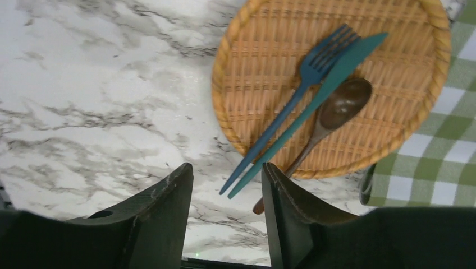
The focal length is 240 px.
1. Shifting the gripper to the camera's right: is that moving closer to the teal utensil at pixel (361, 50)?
yes
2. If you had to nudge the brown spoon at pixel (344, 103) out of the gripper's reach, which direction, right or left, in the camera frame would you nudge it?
right
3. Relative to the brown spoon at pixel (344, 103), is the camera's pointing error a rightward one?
no
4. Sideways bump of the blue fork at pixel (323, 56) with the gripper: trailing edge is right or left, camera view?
left
